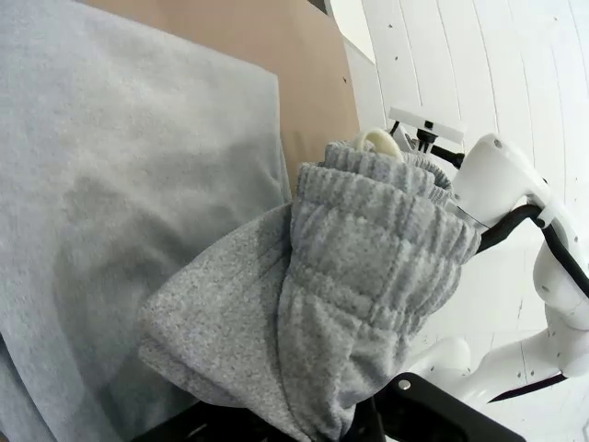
Measured from the camera, pixel (65, 89) is 125 mm away.
Along the camera's viewing axis, pixel (67, 117) is 128 mm out.
The camera sees pixel (85, 79) at a depth of 135 mm.
The camera sees pixel (127, 370) at a depth of 150 mm.
The estimated depth of pixel (71, 42) from the camera is 124 mm.
In this image, the depth of pixel (575, 171) is roughly 1254 mm.
